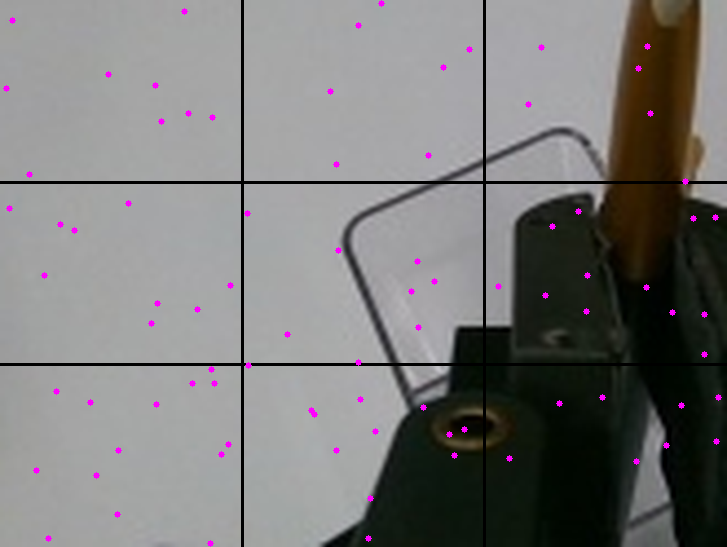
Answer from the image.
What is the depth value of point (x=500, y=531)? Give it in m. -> 0.061 metres.
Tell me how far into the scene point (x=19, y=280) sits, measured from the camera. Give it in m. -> 0.373 metres.
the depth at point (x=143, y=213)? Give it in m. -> 0.373 metres.
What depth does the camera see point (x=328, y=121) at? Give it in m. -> 0.372 metres.
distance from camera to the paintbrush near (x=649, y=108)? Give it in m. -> 0.086 metres.
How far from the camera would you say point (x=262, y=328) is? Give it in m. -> 0.337 metres.
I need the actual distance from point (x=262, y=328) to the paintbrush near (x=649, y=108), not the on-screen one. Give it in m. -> 0.260 metres.
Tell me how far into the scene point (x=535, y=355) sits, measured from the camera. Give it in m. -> 0.076 metres.
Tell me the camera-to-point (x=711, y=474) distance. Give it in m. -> 0.076 metres.
